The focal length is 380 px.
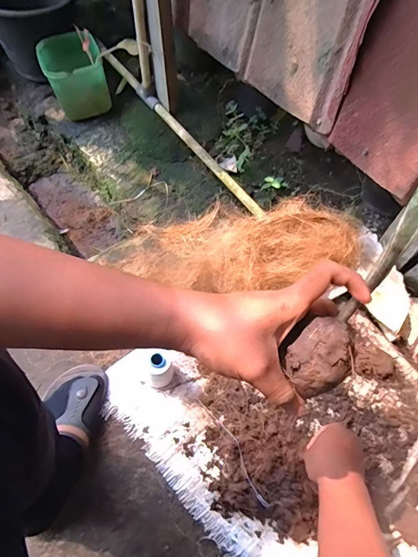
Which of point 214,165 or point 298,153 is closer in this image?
point 214,165

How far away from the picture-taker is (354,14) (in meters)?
0.541

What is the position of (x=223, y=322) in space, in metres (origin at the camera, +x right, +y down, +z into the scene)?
(0.011, 0.033, 0.281)

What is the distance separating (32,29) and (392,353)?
3.943 feet

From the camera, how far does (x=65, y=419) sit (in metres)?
0.632

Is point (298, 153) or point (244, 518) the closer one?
point (244, 518)

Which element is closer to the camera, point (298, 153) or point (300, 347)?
point (300, 347)

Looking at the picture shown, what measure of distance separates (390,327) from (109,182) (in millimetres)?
736

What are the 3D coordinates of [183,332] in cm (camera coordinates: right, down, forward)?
(-1.9, 4.1, 28.2)

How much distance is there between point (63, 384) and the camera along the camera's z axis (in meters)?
0.689

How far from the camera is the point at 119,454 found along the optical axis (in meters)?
0.658

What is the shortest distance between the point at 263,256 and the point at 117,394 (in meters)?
0.383

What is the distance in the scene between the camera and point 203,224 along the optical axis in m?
0.877

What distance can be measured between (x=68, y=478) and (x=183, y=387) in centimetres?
23.9

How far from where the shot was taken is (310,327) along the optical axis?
1.000 ft

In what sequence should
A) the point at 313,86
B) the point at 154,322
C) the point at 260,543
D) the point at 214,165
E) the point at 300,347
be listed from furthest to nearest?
the point at 214,165 > the point at 313,86 > the point at 260,543 > the point at 300,347 > the point at 154,322

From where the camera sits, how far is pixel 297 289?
301 mm

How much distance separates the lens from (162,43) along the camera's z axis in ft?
2.766

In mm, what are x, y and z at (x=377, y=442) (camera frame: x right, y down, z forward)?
(306, 297, 666)

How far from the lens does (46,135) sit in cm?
111.8

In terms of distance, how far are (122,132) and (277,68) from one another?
18.85 inches

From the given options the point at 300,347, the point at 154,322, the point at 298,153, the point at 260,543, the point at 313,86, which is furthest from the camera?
the point at 298,153

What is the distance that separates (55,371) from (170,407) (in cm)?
24.2
